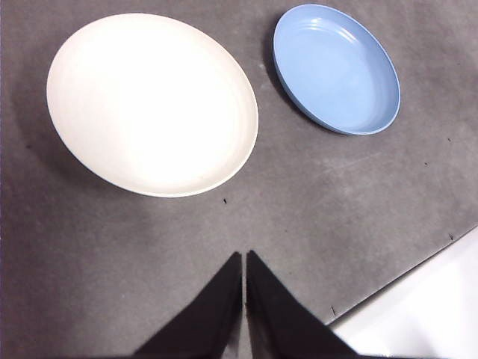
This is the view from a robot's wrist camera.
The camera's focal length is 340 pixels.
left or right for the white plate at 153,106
left

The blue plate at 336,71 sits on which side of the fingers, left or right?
right

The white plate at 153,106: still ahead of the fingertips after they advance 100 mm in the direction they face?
yes

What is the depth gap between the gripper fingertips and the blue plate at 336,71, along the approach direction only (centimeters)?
39.9

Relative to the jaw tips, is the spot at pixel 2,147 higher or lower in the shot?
higher

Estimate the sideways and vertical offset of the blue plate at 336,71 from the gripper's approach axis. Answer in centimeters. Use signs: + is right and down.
(12.9, -4.6)

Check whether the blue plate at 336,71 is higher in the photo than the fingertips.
yes

